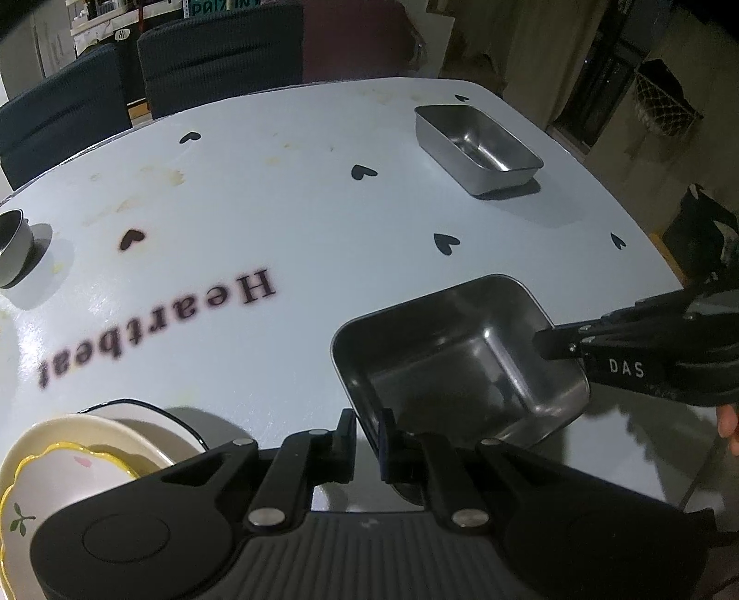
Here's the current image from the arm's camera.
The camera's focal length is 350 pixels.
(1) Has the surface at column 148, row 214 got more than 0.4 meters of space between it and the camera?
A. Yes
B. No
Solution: B
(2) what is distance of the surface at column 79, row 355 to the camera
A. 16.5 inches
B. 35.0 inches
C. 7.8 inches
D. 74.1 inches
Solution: C
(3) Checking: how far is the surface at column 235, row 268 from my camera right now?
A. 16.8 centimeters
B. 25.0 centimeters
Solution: B
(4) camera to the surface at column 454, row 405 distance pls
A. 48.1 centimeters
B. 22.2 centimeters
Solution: B
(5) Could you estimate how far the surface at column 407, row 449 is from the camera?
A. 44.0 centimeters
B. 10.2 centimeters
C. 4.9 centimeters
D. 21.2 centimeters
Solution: B
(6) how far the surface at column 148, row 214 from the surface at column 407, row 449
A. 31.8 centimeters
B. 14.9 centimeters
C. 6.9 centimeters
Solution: A
